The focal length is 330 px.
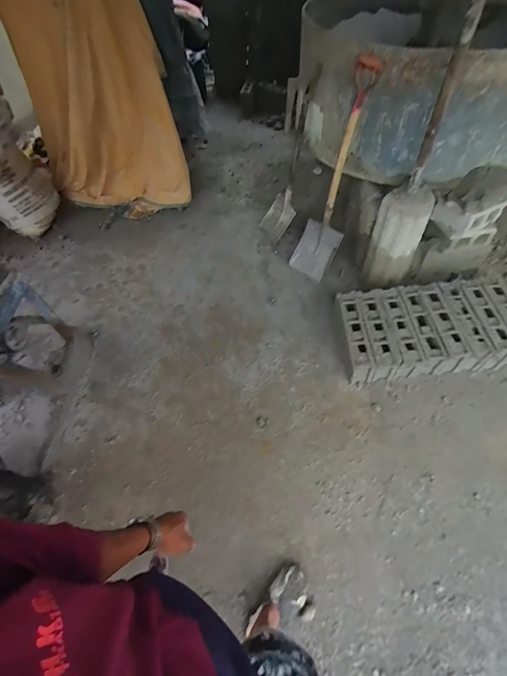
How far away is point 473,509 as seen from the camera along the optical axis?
1.268m

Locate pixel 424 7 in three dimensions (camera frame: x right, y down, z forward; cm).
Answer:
(84.3, -163.6, 162.8)

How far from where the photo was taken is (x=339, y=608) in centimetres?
112.8

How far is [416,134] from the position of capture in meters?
1.439

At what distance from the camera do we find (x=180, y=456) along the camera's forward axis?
4.762ft

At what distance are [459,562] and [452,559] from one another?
0.022m

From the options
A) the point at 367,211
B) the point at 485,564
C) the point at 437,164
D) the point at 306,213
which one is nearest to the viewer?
the point at 485,564

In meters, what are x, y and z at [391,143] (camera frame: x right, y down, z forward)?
(0.637, -0.897, 1.517)

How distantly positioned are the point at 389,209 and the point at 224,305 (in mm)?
993

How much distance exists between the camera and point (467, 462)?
1.368m

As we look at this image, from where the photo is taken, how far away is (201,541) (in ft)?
4.128

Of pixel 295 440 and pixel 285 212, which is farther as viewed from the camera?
pixel 285 212

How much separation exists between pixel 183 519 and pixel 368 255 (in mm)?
1657

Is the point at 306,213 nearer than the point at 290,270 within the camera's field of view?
No

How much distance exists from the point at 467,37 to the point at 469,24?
35mm

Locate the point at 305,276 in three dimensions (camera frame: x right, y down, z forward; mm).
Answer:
(325, -378, 2037)

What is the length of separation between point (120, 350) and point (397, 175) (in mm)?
1653

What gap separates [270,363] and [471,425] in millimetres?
943

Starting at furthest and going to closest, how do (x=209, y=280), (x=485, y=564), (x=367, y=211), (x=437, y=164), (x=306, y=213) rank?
(x=306, y=213) → (x=209, y=280) → (x=367, y=211) → (x=437, y=164) → (x=485, y=564)

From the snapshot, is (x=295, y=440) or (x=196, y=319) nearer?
(x=295, y=440)

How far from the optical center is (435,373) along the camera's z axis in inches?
62.39

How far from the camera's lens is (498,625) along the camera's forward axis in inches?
42.70

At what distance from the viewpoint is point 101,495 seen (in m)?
1.371
